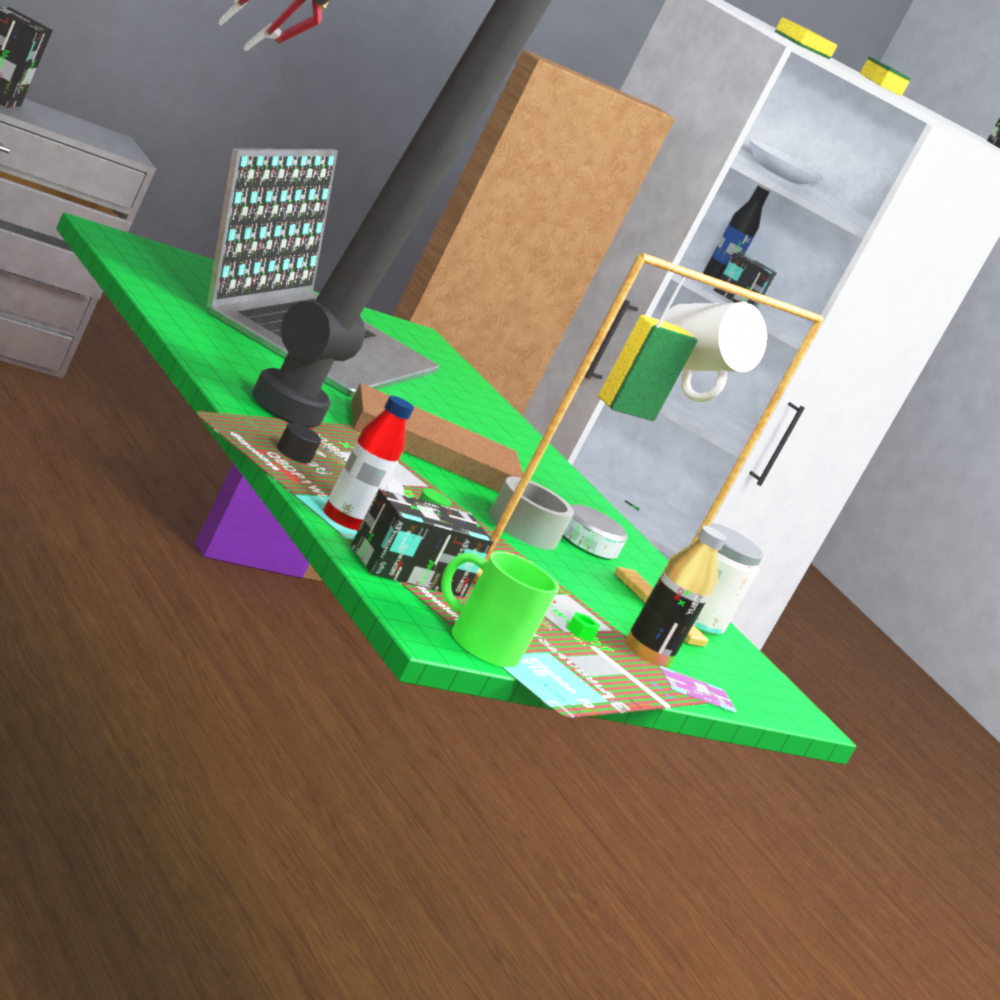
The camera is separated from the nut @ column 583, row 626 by 8 ft.
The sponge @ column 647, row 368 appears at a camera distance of 8 ft.
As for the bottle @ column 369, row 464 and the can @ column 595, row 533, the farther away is the can.
